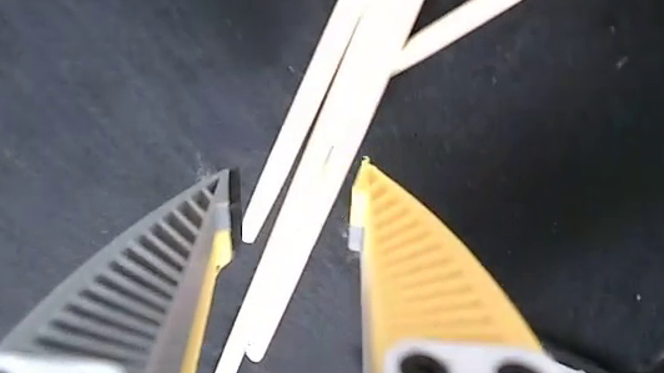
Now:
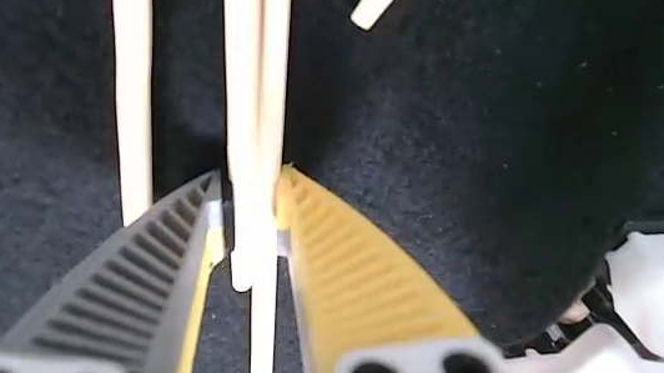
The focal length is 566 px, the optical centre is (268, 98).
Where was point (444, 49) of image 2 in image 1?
[408, 124]
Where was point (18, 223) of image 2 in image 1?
[73, 121]
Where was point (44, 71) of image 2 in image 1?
[149, 25]
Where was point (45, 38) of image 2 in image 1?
[161, 4]
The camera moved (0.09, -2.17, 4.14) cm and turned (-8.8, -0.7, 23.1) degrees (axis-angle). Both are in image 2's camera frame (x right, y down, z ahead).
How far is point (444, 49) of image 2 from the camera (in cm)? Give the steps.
In image 1: (408, 124)
Lens distortion: small
With the camera's turn undone = (408, 124) rotated by (8.8, 0.7, -23.1) degrees = (398, -20)
Parallax in y = -20 - 49 = -69 px
Pixels from centre = -20 - 98 = -118 px
Depth = (focal length * move down - pixels from centre * move ahead) / parallax = (566 * (-2.17) - (-118) * 4.14) / (-69) = (-1228.22 - (-488.52)) / (-69) = -739.7 / (-69) = 10.7 cm
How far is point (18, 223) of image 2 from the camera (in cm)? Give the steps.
In image 1: (73, 121)
Lens distortion: small
With the camera's turn undone = (73, 121) rotated by (8.8, 0.7, -23.1) degrees = (89, 109)
Parallax in y = 109 - 223 = -114 px
Pixels from centre = 109 - 98 = 11 px
Depth = (focal length * move down - pixels from centre * move ahead) / parallax = (566 * (-2.17) - 11 * 4.14) / (-114) = (-1228.22 - 45.54) / (-114) = -1273.76 / (-114) = 11.2 cm
